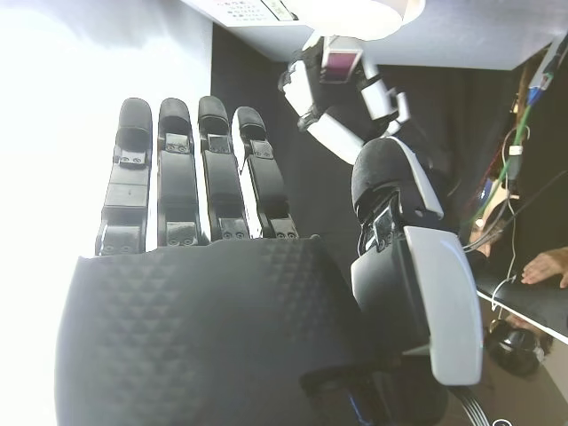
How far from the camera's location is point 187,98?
56.8 cm

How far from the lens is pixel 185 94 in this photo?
56.3 centimetres
